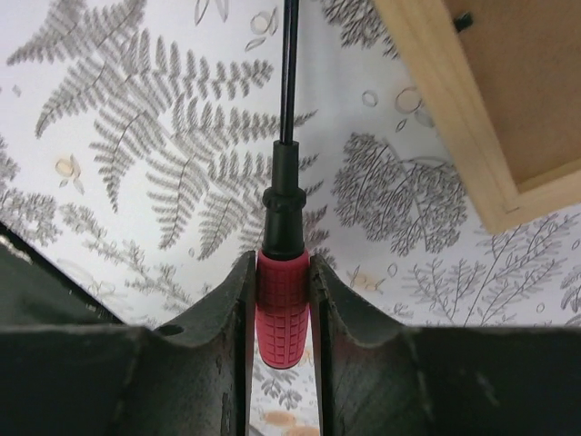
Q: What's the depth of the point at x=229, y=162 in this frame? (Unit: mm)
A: The camera is 147 mm from the point at x=229, y=162.
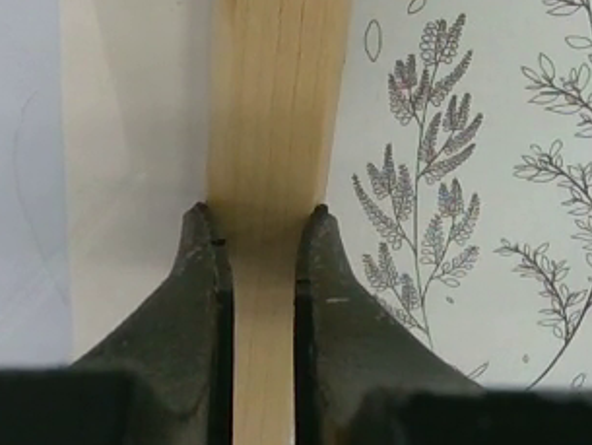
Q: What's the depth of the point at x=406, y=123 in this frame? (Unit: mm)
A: The camera is 209 mm from the point at x=406, y=123.
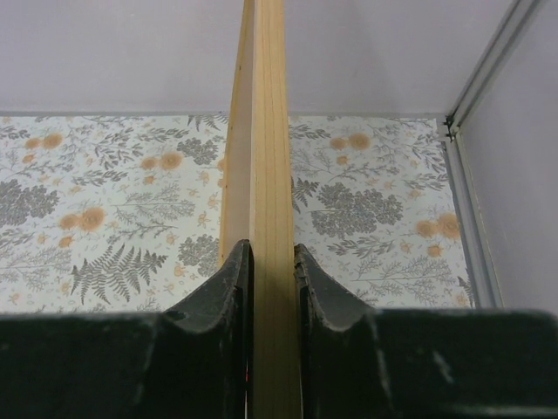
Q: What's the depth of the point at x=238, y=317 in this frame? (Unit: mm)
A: The camera is 96 mm from the point at x=238, y=317.
